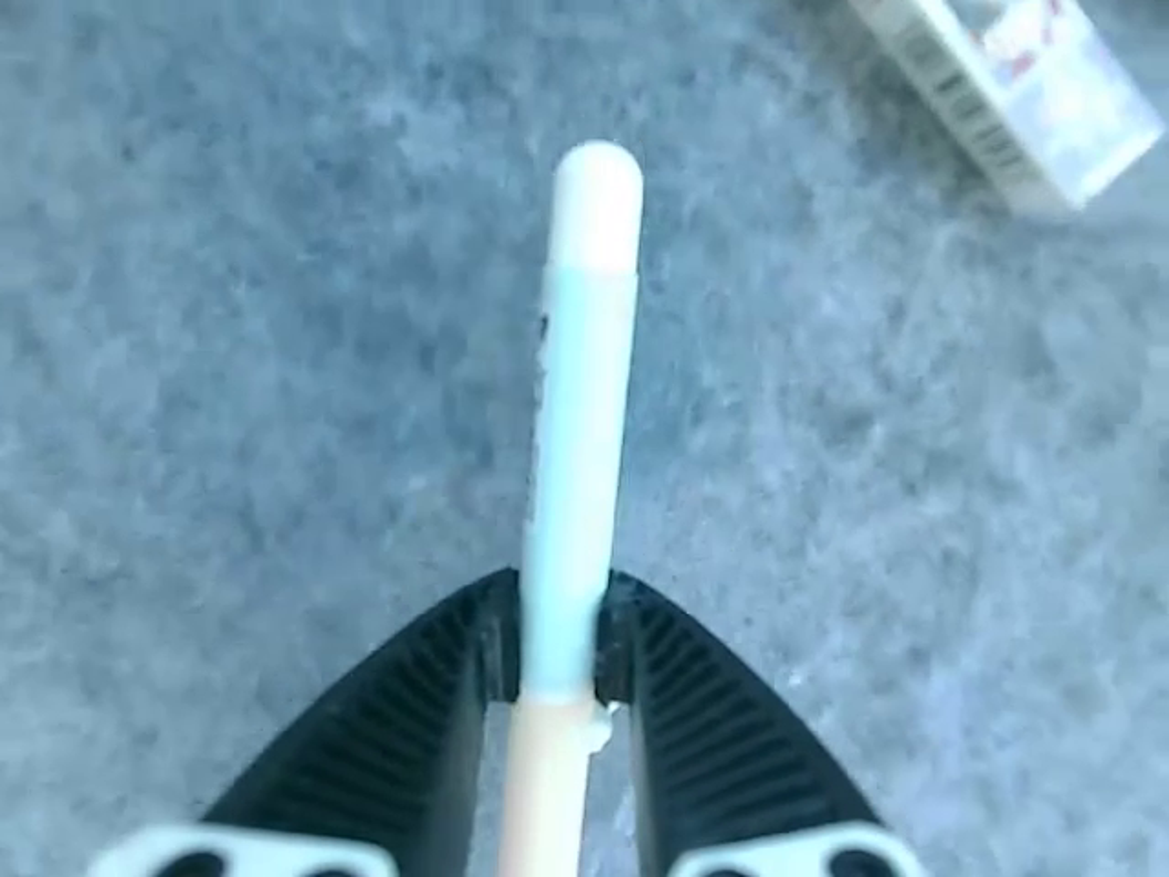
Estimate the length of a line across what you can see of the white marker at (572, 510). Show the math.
Real size ≈ 1.2 cm
Endpoints: (530, 507), (612, 514)
Size in the image = √((612 - 530)² + (514 - 507)²) = 82 px
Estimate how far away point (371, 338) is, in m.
0.137
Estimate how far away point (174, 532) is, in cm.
14.5
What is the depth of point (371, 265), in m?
0.135
